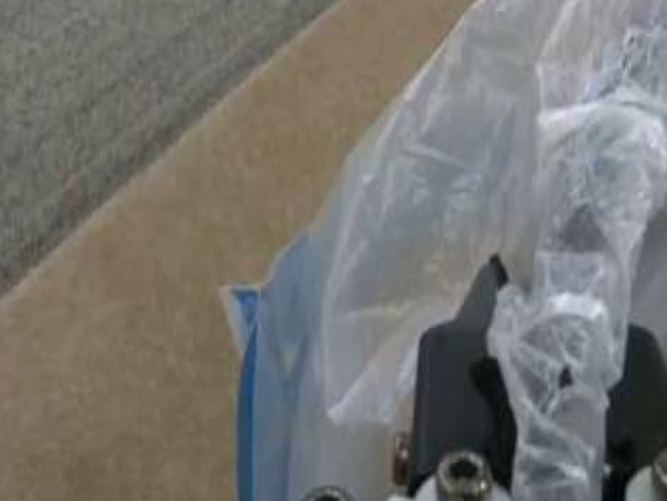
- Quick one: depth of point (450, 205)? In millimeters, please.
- around 148 millimeters
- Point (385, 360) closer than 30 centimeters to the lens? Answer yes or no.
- yes
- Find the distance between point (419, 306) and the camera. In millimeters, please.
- around 149 millimeters
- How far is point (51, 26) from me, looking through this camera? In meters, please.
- around 0.678 meters
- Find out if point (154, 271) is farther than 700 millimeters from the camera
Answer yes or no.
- no
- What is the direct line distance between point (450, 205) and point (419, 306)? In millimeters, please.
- around 18 millimeters
